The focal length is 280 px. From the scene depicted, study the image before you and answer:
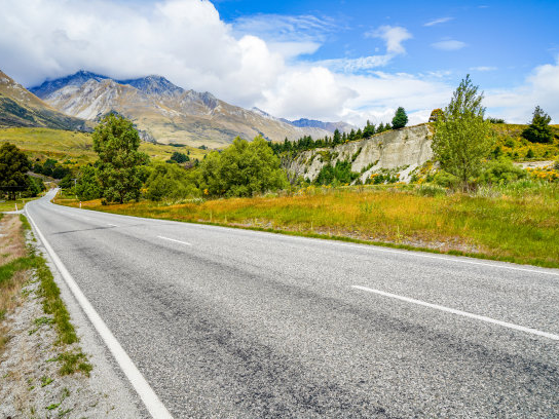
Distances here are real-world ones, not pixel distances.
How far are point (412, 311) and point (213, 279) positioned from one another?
3.84 m

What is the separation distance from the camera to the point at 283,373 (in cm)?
288

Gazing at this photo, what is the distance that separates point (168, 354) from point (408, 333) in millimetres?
2964

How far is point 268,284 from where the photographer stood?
548cm

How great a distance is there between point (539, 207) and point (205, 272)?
1144 centimetres

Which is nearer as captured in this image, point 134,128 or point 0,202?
point 134,128

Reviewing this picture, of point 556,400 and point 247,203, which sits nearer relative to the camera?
point 556,400

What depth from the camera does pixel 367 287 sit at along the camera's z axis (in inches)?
202

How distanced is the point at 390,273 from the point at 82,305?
19.7ft

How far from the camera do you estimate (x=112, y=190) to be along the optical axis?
37.4 meters

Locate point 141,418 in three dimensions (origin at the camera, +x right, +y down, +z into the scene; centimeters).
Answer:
(-120, 181, 242)

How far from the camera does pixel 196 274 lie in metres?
6.36

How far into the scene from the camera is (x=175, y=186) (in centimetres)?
4766

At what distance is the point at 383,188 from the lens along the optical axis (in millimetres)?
21763

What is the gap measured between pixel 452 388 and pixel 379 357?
69cm

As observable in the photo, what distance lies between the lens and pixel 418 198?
14.0 meters

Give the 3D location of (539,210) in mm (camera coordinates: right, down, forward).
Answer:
(9014, 21, 9696)

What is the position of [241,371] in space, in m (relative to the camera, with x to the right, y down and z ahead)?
(-0.40, 1.71, 2.95)

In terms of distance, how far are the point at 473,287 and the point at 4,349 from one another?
728 centimetres

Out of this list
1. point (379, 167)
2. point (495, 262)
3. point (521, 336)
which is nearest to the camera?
point (521, 336)

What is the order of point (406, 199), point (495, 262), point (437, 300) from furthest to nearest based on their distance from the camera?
point (406, 199), point (495, 262), point (437, 300)

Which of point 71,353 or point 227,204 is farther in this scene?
point 227,204

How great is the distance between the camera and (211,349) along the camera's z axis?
3385 millimetres
